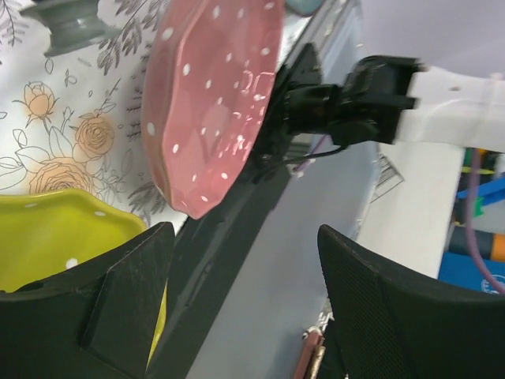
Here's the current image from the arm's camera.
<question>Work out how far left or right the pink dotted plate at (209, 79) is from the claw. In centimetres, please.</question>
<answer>Left: 2.5 cm</answer>
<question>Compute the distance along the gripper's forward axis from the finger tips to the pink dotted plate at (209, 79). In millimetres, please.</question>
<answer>118 mm</answer>
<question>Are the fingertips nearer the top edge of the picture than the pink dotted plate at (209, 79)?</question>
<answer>No</answer>
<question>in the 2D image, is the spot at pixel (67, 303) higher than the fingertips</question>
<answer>No</answer>
